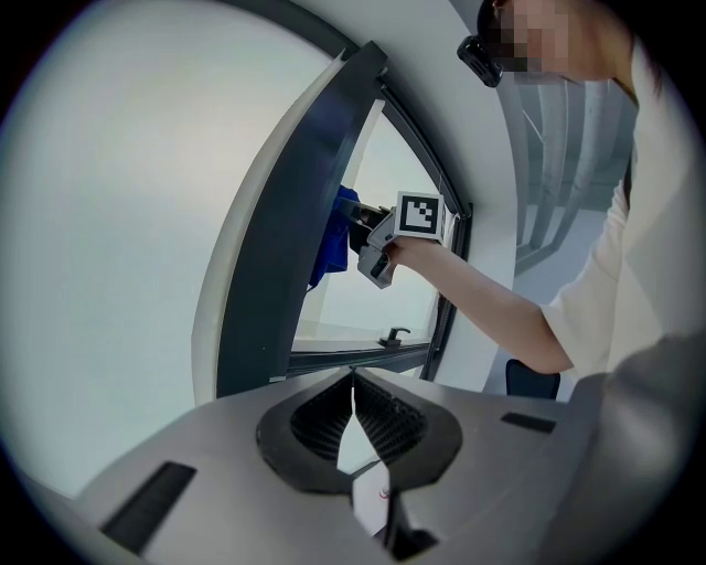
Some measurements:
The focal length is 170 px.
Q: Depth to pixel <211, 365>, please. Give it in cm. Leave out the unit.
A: 17.2
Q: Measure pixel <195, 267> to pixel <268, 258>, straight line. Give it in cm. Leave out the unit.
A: 13.2
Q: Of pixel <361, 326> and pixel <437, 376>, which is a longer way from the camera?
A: pixel <437, 376>
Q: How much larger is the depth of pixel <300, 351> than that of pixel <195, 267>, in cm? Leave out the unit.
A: 11.4
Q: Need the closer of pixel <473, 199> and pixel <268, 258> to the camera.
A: pixel <268, 258>
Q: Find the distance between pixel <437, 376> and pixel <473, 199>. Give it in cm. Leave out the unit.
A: 102.1
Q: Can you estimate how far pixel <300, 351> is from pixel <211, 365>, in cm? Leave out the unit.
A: 16.7
